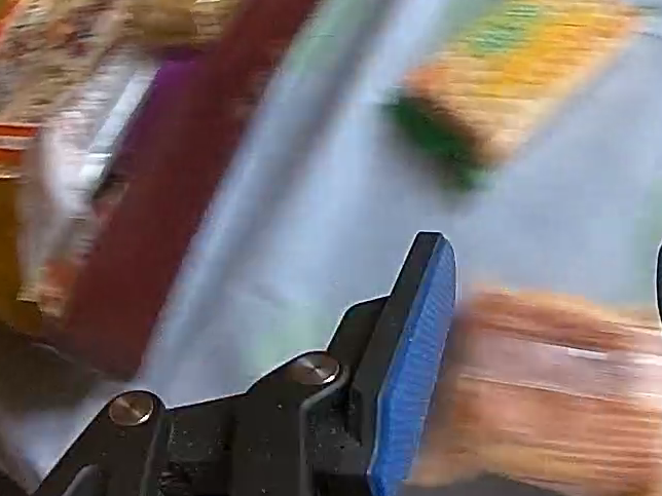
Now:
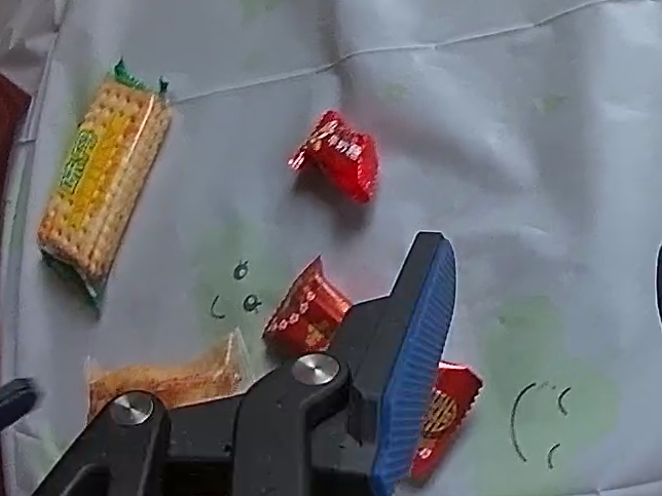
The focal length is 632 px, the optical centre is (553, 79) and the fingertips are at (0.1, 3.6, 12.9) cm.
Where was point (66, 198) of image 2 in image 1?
[482, 60]
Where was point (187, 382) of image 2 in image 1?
[630, 330]
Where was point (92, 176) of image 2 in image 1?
[535, 54]
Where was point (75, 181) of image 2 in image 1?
[501, 47]
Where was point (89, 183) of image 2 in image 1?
[532, 61]
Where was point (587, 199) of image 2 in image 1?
out of view
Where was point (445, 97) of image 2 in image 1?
out of view
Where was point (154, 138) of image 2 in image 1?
[616, 53]
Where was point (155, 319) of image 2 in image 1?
[572, 244]
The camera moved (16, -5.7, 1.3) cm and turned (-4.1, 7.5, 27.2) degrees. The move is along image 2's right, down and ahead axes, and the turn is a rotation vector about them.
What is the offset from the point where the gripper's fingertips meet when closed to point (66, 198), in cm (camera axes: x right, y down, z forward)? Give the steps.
In image 1: (482, 60)
Lens distortion: too large to triangulate
Depth ~ 22.0 cm
Right of the camera ~ -22.1 cm
Down from the camera ~ 5.4 cm
From the fingertips = (right, down, depth) - fingertips = (-22.1, 5.4, 22.0) - (0.1, 3.6, 12.9) = (-22.2, 1.8, 9.1) cm
Between the fingers? no
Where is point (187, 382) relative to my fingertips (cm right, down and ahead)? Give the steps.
In image 1: (630, 330)
Lens distortion: too large to triangulate
Depth ~ 16.9 cm
Right of the camera ~ -12.4 cm
Down from the camera ~ 10.2 cm
From the fingertips = (right, down, depth) - fingertips = (-12.4, 10.2, 16.9) - (0.1, 3.6, 12.9) = (-12.5, 6.6, 4.0) cm
Between the fingers? no
